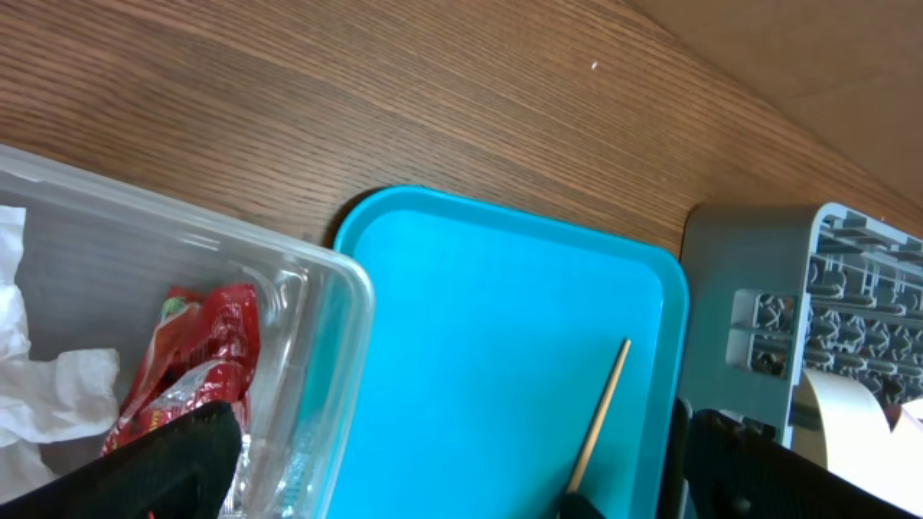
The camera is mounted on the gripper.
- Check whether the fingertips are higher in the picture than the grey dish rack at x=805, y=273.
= no
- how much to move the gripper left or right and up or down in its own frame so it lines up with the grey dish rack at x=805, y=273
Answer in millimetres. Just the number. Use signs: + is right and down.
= (244, 81)
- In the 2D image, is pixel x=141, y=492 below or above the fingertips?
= below
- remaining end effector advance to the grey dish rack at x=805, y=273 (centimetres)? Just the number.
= 22.3
